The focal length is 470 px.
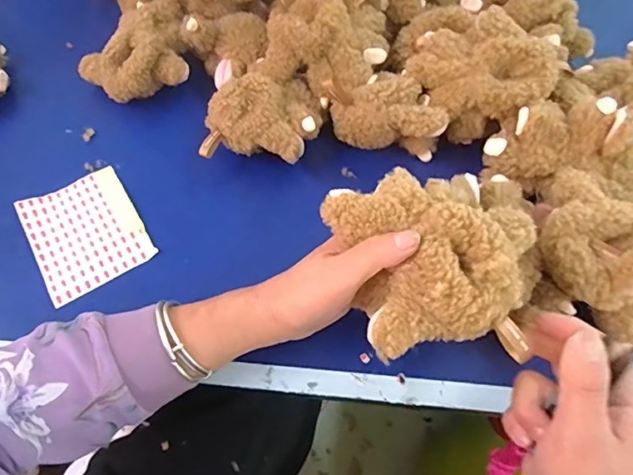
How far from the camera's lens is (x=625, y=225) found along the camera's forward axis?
0.373m

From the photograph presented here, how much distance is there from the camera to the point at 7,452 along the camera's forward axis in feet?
0.942

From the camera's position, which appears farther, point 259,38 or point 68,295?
point 259,38

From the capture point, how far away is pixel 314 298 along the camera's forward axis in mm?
321

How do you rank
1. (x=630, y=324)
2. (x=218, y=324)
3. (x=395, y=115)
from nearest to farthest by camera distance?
1. (x=218, y=324)
2. (x=630, y=324)
3. (x=395, y=115)

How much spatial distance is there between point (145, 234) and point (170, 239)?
25mm

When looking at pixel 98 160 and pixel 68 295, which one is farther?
pixel 98 160

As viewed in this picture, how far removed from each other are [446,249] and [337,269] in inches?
2.67

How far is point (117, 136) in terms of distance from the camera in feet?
1.589

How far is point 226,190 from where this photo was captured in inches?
17.99

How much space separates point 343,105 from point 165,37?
0.209 metres

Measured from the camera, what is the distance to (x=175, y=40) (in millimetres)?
492

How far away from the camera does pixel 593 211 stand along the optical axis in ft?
1.215

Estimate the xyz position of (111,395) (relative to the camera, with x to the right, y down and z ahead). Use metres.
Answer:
(-0.138, 0.106, 0.303)

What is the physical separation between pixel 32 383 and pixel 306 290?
0.195 m

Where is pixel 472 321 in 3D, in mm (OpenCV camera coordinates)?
(91, 50, 301)

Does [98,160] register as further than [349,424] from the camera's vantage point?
No

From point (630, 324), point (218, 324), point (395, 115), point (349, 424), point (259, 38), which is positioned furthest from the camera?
point (349, 424)

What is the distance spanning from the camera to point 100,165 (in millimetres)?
462

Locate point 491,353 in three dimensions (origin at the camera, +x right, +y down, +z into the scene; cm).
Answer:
(13.0, 8.9, 38.7)

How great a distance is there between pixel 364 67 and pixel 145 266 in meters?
0.278

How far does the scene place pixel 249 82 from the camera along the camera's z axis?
431mm

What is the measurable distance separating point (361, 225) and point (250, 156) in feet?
0.621
